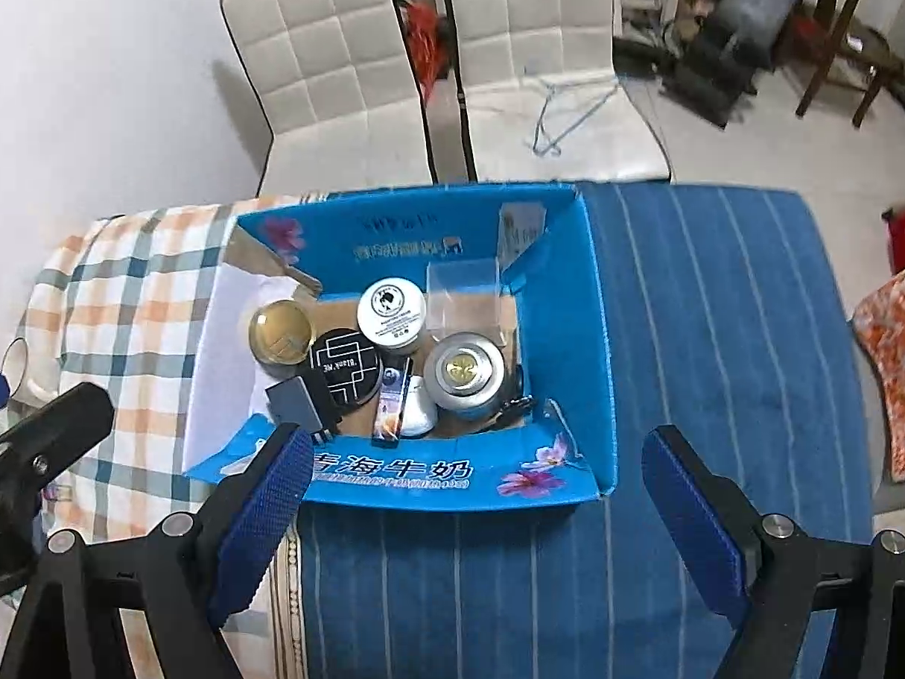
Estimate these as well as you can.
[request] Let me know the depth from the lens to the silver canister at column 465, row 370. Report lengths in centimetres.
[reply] 37.7 cm
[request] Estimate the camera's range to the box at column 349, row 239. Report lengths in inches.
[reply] 16.7 in
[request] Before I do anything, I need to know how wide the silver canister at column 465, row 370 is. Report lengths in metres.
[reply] 0.069 m
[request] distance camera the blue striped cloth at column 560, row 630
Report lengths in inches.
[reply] 12.9 in
